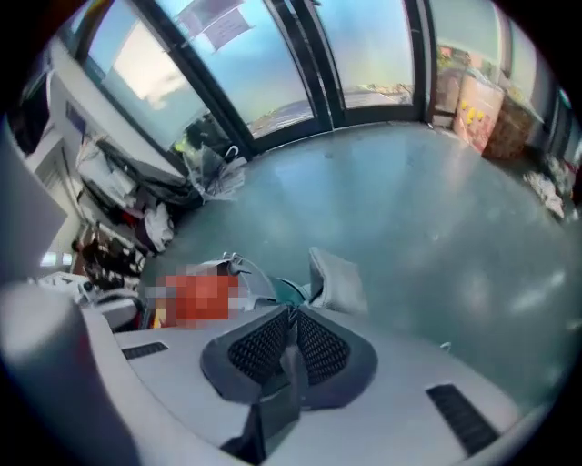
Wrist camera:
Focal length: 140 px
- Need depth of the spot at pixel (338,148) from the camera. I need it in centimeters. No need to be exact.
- 82cm.
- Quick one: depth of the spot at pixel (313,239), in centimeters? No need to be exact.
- 61cm.
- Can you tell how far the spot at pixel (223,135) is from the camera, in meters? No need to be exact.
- 1.13m.
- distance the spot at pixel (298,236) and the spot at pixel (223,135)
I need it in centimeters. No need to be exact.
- 135cm.
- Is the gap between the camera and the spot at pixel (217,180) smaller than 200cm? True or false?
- True.
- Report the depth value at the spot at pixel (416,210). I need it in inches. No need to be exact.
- 18in.
